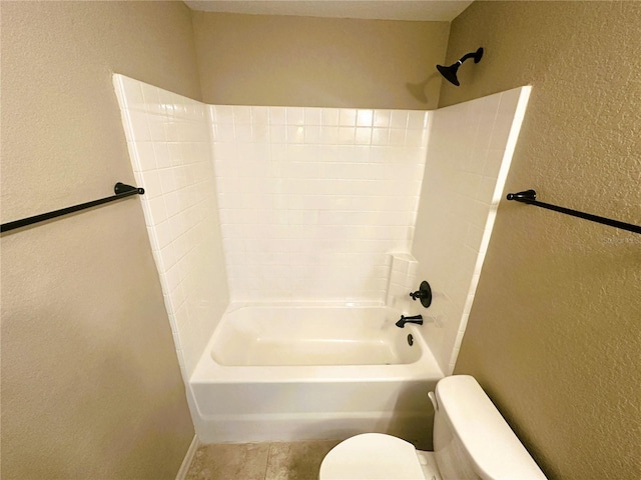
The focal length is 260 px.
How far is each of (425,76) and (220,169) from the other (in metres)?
1.34

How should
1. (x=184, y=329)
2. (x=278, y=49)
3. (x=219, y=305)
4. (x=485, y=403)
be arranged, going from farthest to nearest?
1. (x=219, y=305)
2. (x=278, y=49)
3. (x=184, y=329)
4. (x=485, y=403)

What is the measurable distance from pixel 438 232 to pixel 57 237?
152cm

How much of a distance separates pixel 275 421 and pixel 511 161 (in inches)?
63.5

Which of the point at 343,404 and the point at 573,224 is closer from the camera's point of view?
the point at 573,224

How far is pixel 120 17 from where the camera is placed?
2.71 ft

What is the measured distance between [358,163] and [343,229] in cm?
45

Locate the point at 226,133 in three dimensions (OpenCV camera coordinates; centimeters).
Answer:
(-57, -65, 156)

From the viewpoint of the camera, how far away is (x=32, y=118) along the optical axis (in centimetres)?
57

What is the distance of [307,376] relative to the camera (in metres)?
1.29

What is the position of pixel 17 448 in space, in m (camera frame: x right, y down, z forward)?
(-0.64, 0.44, 0.54)

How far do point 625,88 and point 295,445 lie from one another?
1.88 metres

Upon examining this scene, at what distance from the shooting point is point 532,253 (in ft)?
2.60

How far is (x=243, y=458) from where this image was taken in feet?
4.47

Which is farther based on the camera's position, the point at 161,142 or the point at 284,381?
the point at 284,381

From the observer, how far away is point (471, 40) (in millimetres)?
1188

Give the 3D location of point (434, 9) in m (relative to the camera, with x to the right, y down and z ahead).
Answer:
(0.56, -1.14, 1.27)

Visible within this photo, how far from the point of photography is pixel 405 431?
1.41 meters

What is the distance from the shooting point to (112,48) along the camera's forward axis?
792 millimetres

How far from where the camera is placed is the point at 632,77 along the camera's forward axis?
552 mm

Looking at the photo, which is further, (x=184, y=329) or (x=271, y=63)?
(x=271, y=63)

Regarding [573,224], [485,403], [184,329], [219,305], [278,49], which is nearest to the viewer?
[573,224]

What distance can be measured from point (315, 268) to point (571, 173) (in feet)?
4.76
